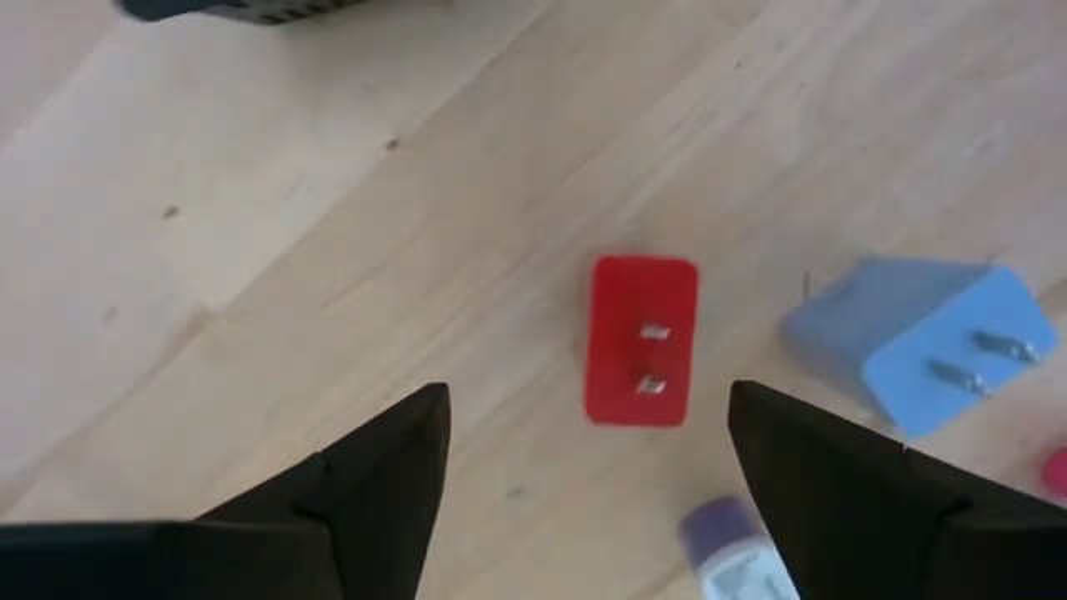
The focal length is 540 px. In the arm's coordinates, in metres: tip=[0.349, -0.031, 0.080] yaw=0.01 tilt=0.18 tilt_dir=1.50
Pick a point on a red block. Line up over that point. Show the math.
Red block: at (642, 314)
Where the gripper would land: (563, 318)
Gap right in the image: about 0.016 m
Gap up in the image: about 0.012 m
Image right, in the arm's axes = (cos(yaw), sin(yaw)) = (cos(0.01), sin(0.01)) = (1.000, 0.010)
Image up, in the arm's axes = (-sin(yaw), cos(yaw)) = (-0.010, 1.000)
Move = gap right * image right + gap up * image up = 0.016 * (1.000, 0.010) + 0.012 * (-0.010, 1.000) = (0.016, 0.012) m
Goal = tip + move = (0.349, -0.031) + (0.016, 0.012) = (0.365, -0.019) m
Length of the move = sqrt(0.016^2 + 0.012^2) = 0.02000 m
Lined up before the move (within 0.02 m)? 0.02000 >= 0.02, so no
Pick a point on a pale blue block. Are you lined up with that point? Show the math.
Pale blue block: at (897, 315)
Where the gripper would land: (563, 318)
Gap right in the image: about 0.089 m
Gap up in the image: about 0.009 m
Image right, in the arm's axes = (cos(yaw), sin(yaw)) = (cos(0.01), sin(0.01)) = (1.000, 0.010)
Image up, in the arm's axes = (-sin(yaw), cos(yaw)) = (-0.010, 1.000)
Move = gap right * image right + gap up * image up = 0.089 * (1.000, 0.010) + 0.009 * (-0.010, 1.000) = (0.089, 0.010) m
Goal = tip + move = (0.349, -0.031) + (0.089, 0.010) = (0.438, -0.021) m
Length of the move = sqrt(0.089^2 + 0.010^2) = 0.090 m
Lined up (within 0.02 m)? 0.090 >= 0.02, so no
